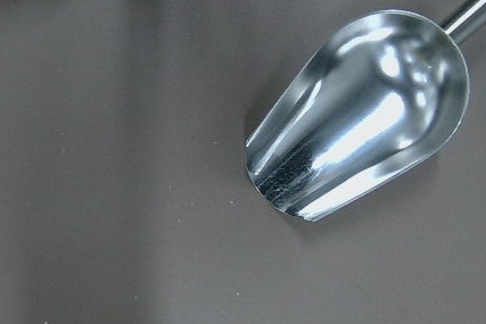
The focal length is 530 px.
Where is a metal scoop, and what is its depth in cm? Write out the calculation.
Pixel: (378, 100)
Opposite edges: (388, 11), (457, 126)
Apparent span = sqrt((457 - 388)**2 + (126 - 11)**2) = 134 px
Real span ~ 8.3 cm
Depth = focal length * real span / apparent span = 530 * 8.3 / 134 = 32.8 cm
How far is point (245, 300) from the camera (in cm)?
36.4
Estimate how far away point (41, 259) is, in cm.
36.4
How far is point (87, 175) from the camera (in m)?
0.364
